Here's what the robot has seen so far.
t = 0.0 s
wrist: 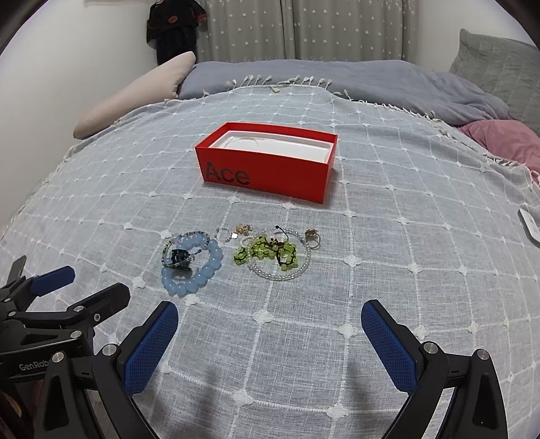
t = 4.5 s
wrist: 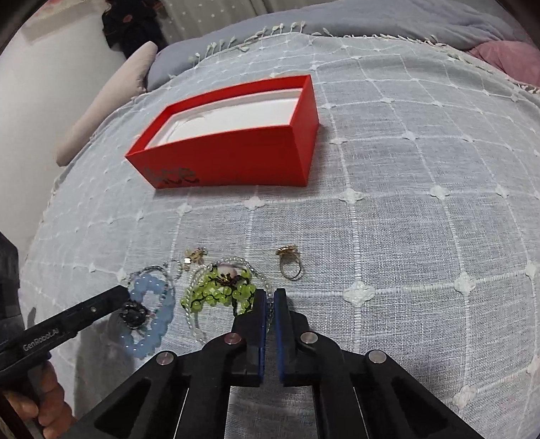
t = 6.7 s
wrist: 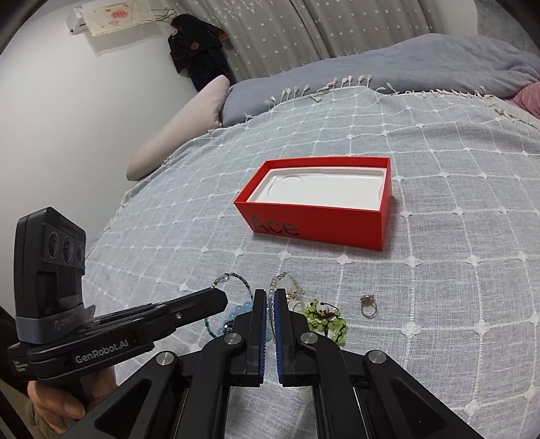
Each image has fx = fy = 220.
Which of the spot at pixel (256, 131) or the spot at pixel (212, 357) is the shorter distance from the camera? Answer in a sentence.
Comparing how far the spot at pixel (256, 131) and the spot at pixel (212, 357) are from the camera, the nearer is the spot at pixel (212, 357).
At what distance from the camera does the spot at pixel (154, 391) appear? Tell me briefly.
The spot at pixel (154, 391) sits 4.4 cm from the camera.
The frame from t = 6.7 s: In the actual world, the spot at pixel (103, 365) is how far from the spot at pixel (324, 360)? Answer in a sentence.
Measured in 3D, the distance from the spot at pixel (103, 365) to the spot at pixel (324, 360) is 9.7 cm.
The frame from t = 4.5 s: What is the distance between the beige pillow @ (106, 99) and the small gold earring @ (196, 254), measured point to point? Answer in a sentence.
The actual distance between the beige pillow @ (106, 99) and the small gold earring @ (196, 254) is close to 90.1 cm.
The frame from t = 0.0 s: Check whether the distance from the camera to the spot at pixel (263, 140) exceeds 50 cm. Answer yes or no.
No.
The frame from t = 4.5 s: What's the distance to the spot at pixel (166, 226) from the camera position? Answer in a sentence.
From where the picture was taken, the spot at pixel (166, 226) is about 19.2 cm away.
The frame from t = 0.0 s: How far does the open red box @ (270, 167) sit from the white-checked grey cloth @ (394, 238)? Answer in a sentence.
The direct distance between the white-checked grey cloth @ (394, 238) and the open red box @ (270, 167) works out to 16.7 cm.
